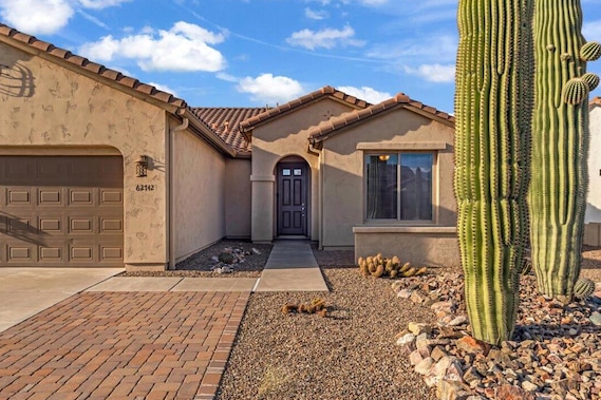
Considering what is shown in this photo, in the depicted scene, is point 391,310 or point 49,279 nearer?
point 391,310

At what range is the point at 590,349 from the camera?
4.34 metres

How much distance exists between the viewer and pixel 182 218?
392 inches

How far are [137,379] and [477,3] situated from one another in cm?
490

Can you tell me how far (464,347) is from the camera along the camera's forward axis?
14.3 ft

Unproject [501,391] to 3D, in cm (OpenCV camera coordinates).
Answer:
(160, 152, 346)

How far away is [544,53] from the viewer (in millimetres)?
6511

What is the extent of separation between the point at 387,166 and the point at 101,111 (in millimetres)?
7522

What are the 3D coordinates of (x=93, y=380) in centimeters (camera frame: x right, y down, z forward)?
(-188, 164, 384)

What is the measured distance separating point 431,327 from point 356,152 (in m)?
7.77

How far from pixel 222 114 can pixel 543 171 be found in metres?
17.2

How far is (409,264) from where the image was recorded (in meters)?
9.07

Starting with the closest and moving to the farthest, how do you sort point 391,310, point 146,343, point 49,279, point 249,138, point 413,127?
1. point 146,343
2. point 391,310
3. point 49,279
4. point 413,127
5. point 249,138

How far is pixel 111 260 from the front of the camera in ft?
30.3

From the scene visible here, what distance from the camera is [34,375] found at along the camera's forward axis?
3944 mm

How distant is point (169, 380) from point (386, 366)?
6.72 ft

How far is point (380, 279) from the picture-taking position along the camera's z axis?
843 centimetres

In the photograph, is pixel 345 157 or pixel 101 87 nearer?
pixel 101 87

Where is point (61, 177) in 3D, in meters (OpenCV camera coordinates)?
(-5.18, -0.48, 9.19)

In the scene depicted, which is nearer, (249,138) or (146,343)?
(146,343)

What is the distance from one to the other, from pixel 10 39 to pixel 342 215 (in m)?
8.83

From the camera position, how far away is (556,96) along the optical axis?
635 cm

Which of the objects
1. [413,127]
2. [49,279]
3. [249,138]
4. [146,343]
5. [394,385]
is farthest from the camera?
[249,138]
